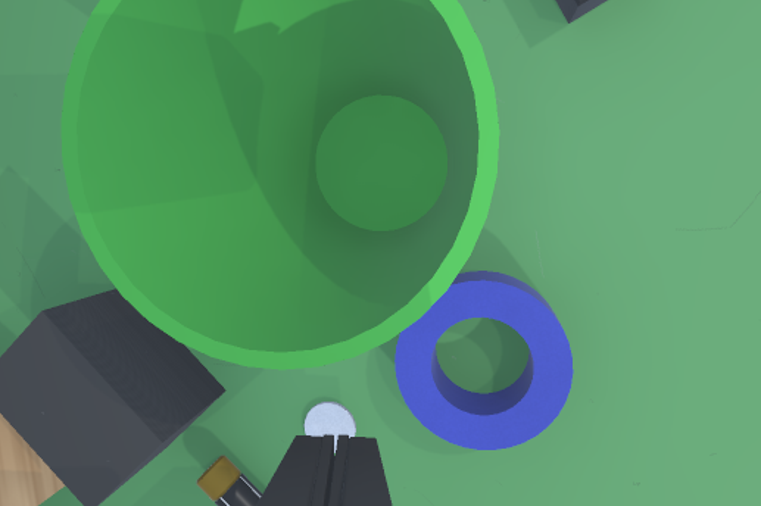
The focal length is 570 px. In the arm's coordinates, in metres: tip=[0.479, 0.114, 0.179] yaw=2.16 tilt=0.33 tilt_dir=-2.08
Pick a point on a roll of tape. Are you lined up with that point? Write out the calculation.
Roll of tape: pixel (507, 405)
Spot straight below the gripper: (403, 326)
Gap right in the image ≈ 0.036 m
Gap up in the image ≈ -0.020 m
Image right, in the arm's axes = (cos(yaw), sin(yaw)) = (cos(2.16), sin(2.16)) = (-0.556, 0.831)
Image up, in the arm's axes = (-sin(yaw), cos(yaw)) = (-0.831, -0.556)
Move = gap right · image right + gap up · image up = 0.036 · (-0.556, 0.831) + (-0.020) · (-0.831, -0.556) = (-0.003, 0.041) m
Target = tip + move = (0.479, 0.114) + (-0.003, 0.041) = (0.476, 0.155) m
Length of the move = √((-0.003)² + 0.041²) = 0.041 m
Lined up (within 0.02 m)? 0.041 ≥ 0.02, so no
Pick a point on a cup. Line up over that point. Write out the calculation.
Cup: pixel (280, 161)
Spot straight below the gripper: (403, 326)
Gap right in the image ≈ -0.034 m
Gap up in the image ≈ 0.057 m
Image right, in the arm's axes = (cos(yaw), sin(yaw)) = (cos(2.16), sin(2.16)) = (-0.556, 0.831)
Image up, in the arm's axes = (-sin(yaw), cos(yaw)) = (-0.831, -0.556)
Move = gap right · image right + gap up · image up = -0.034 · (-0.556, 0.831) + 0.057 · (-0.831, -0.556) = (-0.028, -0.060) m
Target = tip + move = (0.479, 0.114) + (-0.028, -0.060) = (0.451, 0.054) m
Length of the move = √((-0.028)² + (-0.060)²) = 0.066 m
Lined up already (within 0.02 m)? 0.066 ≥ 0.02, so no
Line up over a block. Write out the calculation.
Block: pixel (97, 392)
Spot straight below the gripper: (403, 326)
Gap right in the image ≈ -0.089 m
Gap up in the image ≈ -0.015 m
Image right, in the arm's axes = (cos(yaw), sin(yaw)) = (cos(2.16), sin(2.16)) = (-0.556, 0.831)
Image up, in the arm's axes = (-sin(yaw), cos(yaw)) = (-0.831, -0.556)
Move = gap right · image right + gap up · image up = -0.089 · (-0.556, 0.831) + (-0.015) · (-0.831, -0.556) = (0.062, -0.066) m
Target = tip + move = (0.479, 0.114) + (0.062, -0.066) = (0.541, 0.048) m
Length of the move = √(0.062² + (-0.066)²) = 0.091 m
Lined up already (within 0.02 m)? 0.091 ≥ 0.02, so no
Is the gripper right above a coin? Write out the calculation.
Coin: pixel (330, 421)
Spot straight below the gripper: (403, 326)
Gap right in the image ≈ -0.027 m
Gap up in the image ≈ -0.037 m
Image right, in the arm's axes = (cos(yaw), sin(yaw)) = (cos(2.16), sin(2.16)) = (-0.556, 0.831)
Image up, in the arm's axes = (-sin(yaw), cos(yaw)) = (-0.831, -0.556)
Move = gap right · image right + gap up · image up = -0.027 · (-0.556, 0.831) + (-0.037) · (-0.831, -0.556) = (0.046, -0.002) m
Target = tip + move = (0.479, 0.114) + (0.046, -0.002) = (0.525, 0.112) m
Length of the move = √(0.046² + (-0.002)²) = 0.046 m
Lined up (within 0.02 m)? 0.046 ≥ 0.02, so no
